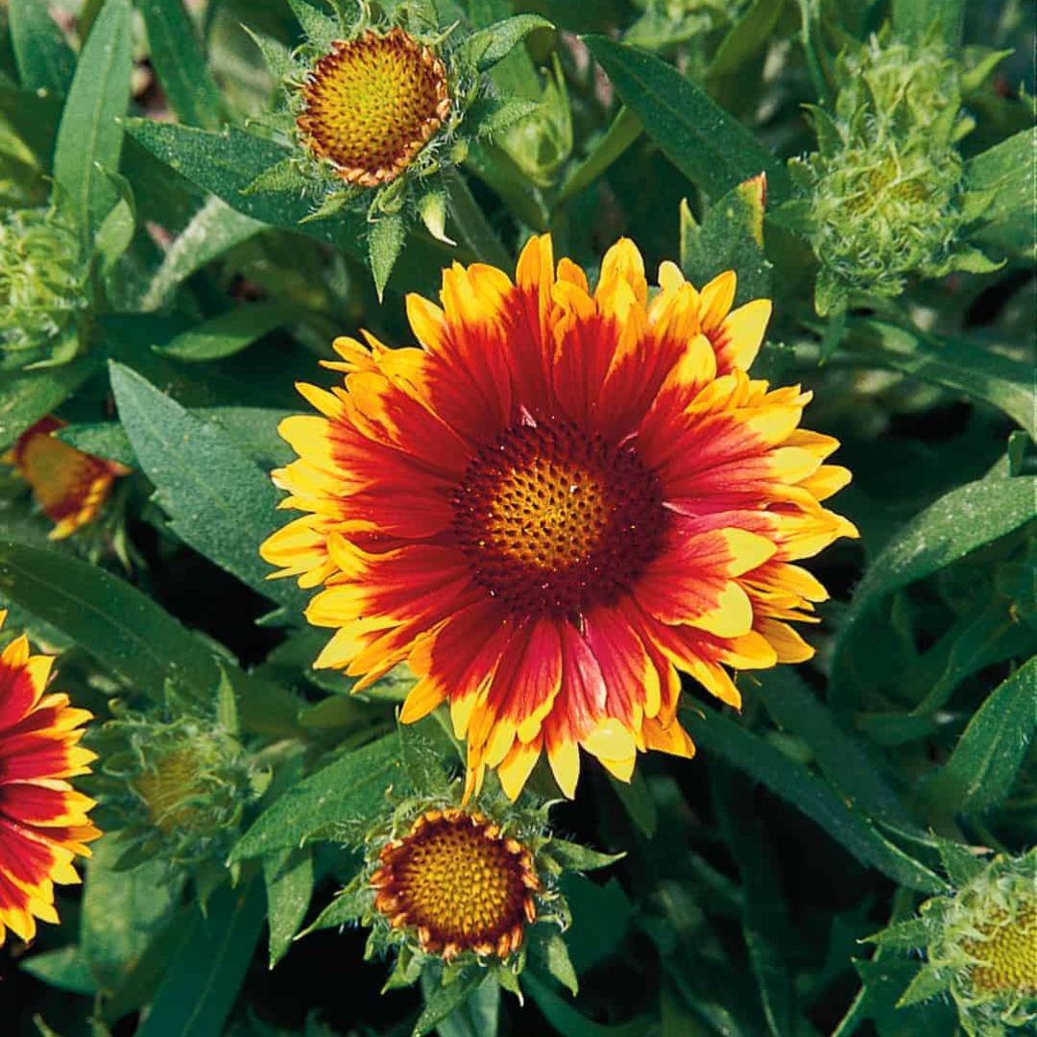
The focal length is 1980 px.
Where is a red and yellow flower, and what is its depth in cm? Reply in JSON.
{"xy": [560, 510], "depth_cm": 24.7}
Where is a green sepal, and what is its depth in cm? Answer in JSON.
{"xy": [385, 248], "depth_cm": 24.1}
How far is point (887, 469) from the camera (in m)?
0.336
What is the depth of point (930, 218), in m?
0.257
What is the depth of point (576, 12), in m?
0.313
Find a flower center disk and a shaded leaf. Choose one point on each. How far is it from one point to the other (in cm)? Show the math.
Flower center disk: at (557, 518), depth ~ 24.7 cm
Shaded leaf: at (203, 483), depth ~ 27.5 cm
Gap across the image ~ 4.9 cm
Depth gap = 27.5 - 24.7 = 2.8 cm
Distance = sqrt(gap across the image**2 + depth gap**2) = sqrt(4.9**2 + 2.8**2) = 5.6 cm
